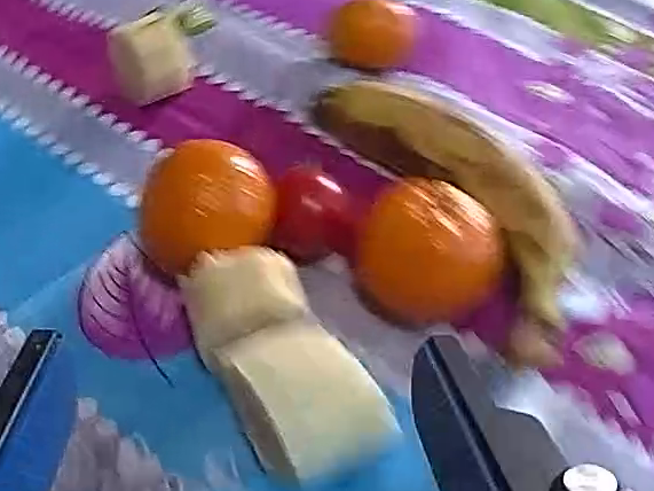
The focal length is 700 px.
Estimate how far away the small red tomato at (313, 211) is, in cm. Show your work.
Actual size: about 3.0 cm
Edges: (308, 261), (318, 168)
Apparent size = sqrt((318 - 308)^2 + (261 - 168)^2) = 94 px
Depth = focal length * actual size / apparent size = 700 * 3.0 / 94 = 22.3 cm
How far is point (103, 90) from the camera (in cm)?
29.8
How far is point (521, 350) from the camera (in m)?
0.172
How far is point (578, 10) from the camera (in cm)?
35.6
